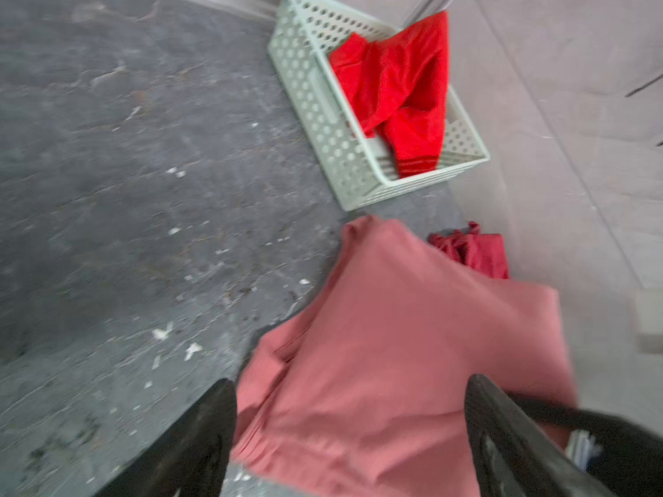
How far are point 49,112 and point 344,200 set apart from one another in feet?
0.865

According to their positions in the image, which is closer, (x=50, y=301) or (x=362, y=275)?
(x=50, y=301)

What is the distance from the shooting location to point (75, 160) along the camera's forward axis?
23.2 cm

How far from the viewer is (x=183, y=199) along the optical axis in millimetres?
266

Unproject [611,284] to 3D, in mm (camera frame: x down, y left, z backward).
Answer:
(56, -470, -464)

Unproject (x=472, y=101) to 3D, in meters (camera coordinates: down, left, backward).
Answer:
(-0.272, -0.281, -0.549)

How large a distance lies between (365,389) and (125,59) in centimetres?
34.2

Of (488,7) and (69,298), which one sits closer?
(69,298)

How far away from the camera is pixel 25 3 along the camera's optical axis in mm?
247

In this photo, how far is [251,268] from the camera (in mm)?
280

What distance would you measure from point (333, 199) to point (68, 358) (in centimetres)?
26.4

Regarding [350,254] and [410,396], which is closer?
[410,396]

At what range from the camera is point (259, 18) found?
0.409m

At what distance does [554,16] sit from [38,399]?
717 mm

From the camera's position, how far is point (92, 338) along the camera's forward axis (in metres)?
0.205

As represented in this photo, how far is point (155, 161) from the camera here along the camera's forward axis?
0.263 m

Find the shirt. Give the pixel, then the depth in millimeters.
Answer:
(410, 344), 232 millimeters

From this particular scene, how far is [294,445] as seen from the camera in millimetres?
215
